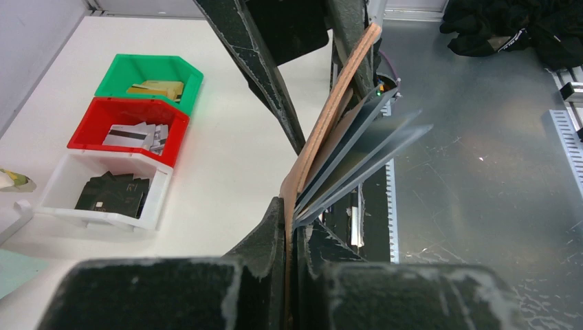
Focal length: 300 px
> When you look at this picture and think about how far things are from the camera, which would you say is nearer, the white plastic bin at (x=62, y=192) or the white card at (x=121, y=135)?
The white plastic bin
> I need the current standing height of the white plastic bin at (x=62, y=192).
~7.7 centimetres
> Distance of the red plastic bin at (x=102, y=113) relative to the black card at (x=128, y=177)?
~14.8 centimetres
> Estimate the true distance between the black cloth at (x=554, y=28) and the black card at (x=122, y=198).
~98.2 centimetres
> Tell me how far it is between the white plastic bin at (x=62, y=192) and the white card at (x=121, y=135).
~15.0 centimetres
